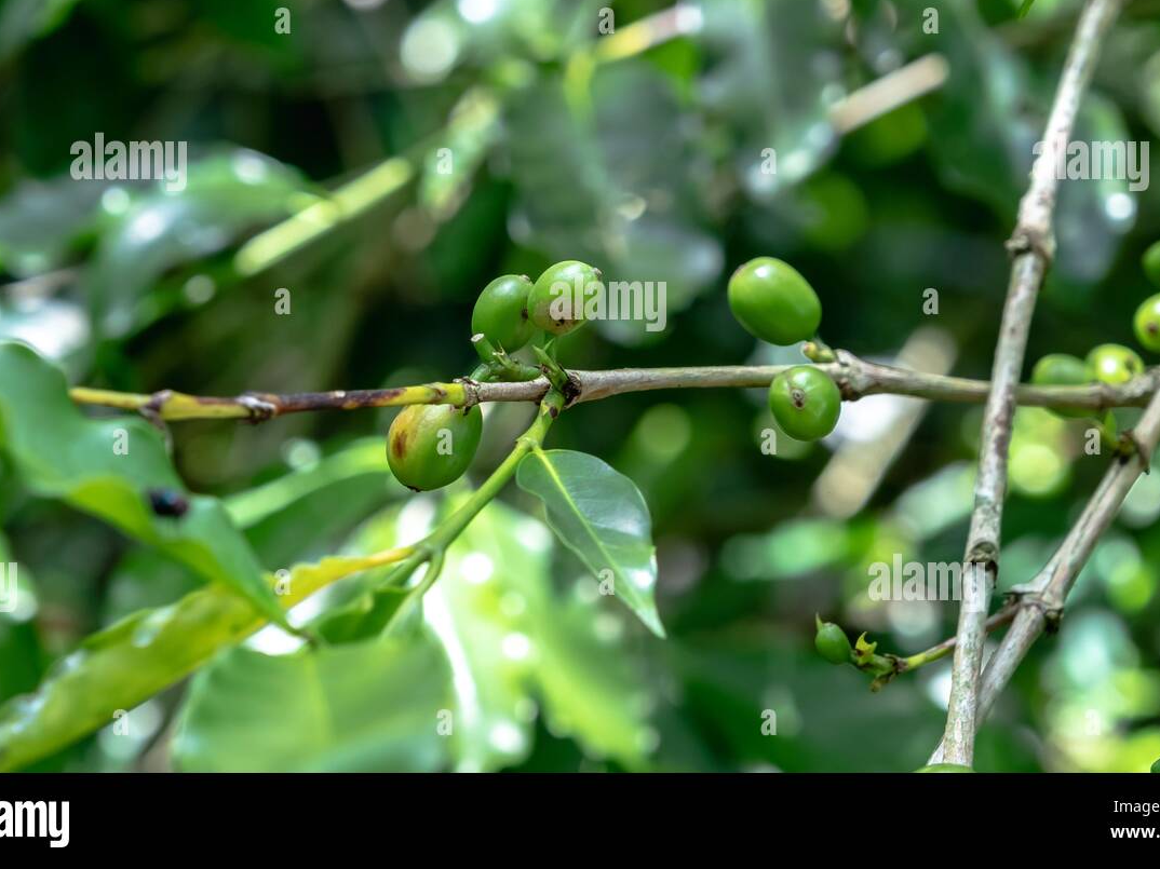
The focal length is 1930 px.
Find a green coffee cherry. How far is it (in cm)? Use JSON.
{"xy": [433, 444], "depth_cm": 27.1}
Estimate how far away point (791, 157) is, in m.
0.444
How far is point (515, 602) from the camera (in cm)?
42.5
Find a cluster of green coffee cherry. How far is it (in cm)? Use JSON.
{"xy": [495, 338], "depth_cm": 28.0}
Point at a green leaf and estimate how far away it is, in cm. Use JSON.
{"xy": [321, 710], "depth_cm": 29.4}
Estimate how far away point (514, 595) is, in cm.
42.7
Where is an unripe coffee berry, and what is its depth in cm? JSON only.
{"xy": [774, 302], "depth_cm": 29.9}
